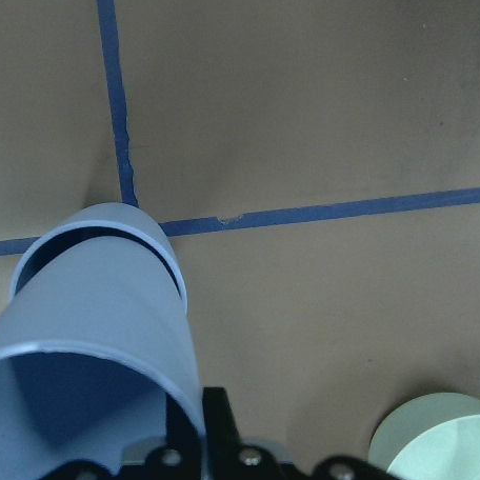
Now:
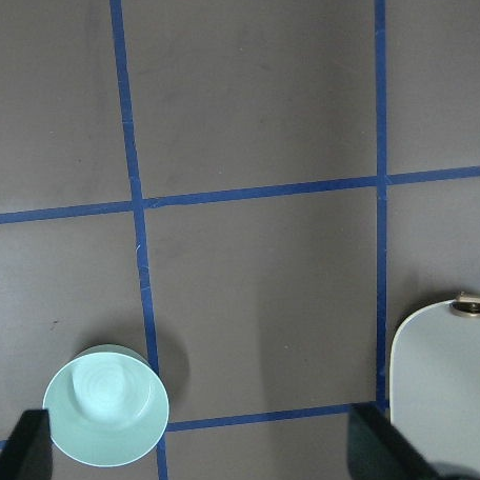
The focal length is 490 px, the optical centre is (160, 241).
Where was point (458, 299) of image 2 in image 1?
out of view
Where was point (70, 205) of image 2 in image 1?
[418, 192]
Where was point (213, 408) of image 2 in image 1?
out of view
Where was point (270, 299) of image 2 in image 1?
out of view
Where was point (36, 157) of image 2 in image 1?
[377, 119]
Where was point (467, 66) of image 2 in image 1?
out of view
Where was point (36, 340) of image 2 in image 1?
[340, 386]
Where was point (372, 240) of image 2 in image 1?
out of view
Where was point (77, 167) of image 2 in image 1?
[437, 134]
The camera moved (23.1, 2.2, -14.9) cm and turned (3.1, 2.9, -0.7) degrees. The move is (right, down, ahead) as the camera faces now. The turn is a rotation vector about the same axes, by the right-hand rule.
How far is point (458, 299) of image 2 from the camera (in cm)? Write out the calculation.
Same point in image 1: out of view, so can't triangulate
Depth by eye ≈ 46.0 cm
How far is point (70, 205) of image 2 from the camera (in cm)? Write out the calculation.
Same point in image 1: (418, 192)
Lens distortion: small
With the camera's turn undone = (418, 192) rotated by (-3.1, -2.9, 0.7) degrees = (387, 222)
Shift in x = 387 − 70 = 317 px
Pixels from centre = 387 − 160 = 227 px
Depth = (focal length × move right − pixels from centre × move ahead) / shift = (490 × 23.1 − 227 × (-14.9)) / 317 = (11319 − (-3382.3)) / 317 = 14701.3 / 317 = 46.4 cm
